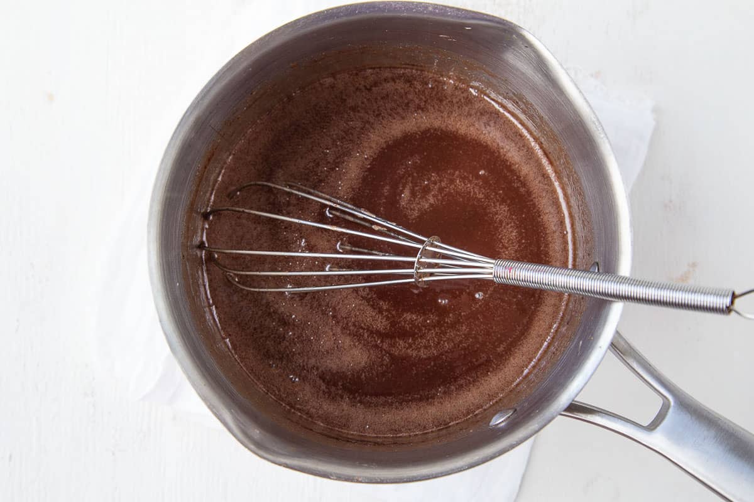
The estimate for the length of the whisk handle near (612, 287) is 8 centimetres.
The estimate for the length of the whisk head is 12 centimetres.
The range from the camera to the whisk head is 38 centimetres.
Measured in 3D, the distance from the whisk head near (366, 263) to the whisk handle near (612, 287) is 12 centimetres.
